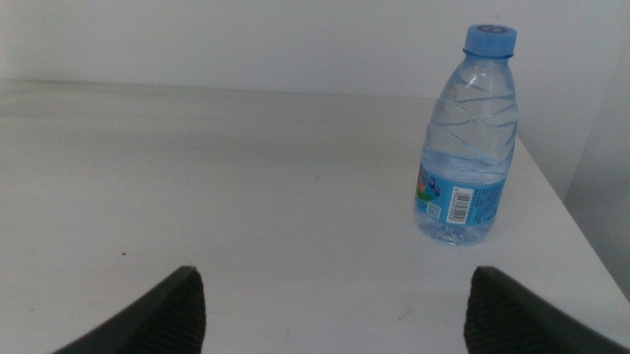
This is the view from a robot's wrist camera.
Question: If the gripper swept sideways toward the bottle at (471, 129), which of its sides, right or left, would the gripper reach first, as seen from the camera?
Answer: left

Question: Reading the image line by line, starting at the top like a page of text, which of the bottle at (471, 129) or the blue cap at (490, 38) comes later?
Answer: the bottle

